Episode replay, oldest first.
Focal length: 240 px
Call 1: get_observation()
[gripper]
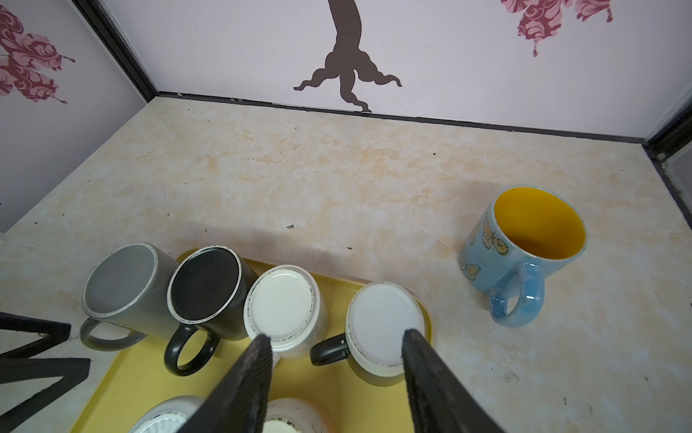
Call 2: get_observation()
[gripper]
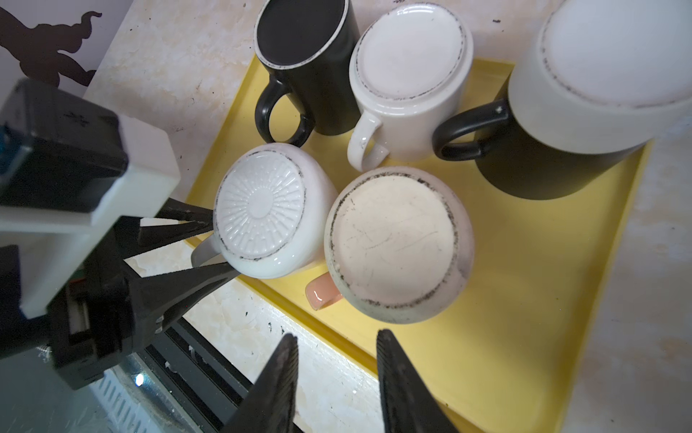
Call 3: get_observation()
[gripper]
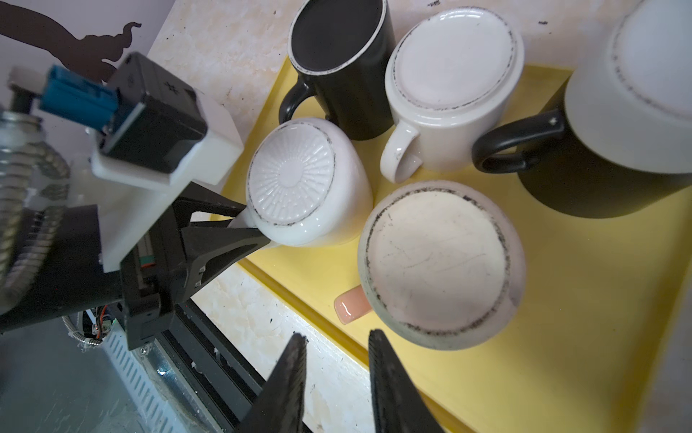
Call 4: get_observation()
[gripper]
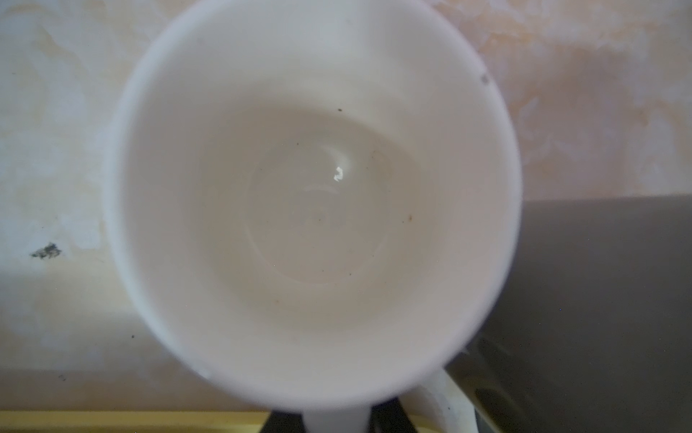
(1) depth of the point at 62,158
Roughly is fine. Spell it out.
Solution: twelve centimetres
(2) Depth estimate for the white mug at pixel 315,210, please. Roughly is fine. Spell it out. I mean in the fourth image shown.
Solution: thirteen centimetres
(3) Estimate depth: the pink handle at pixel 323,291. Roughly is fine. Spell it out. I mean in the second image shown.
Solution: seventeen centimetres
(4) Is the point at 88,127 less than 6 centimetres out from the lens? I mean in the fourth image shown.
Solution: no
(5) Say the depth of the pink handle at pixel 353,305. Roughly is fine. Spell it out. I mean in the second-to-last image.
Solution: seventeen centimetres
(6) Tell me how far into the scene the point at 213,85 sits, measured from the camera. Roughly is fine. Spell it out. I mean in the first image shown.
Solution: sixty-five centimetres
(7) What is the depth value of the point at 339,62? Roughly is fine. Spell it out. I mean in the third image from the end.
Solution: eighteen centimetres
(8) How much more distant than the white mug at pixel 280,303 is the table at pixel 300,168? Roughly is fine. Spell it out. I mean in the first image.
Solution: twenty-two centimetres
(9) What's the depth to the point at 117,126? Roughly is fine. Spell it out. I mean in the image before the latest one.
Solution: nine centimetres
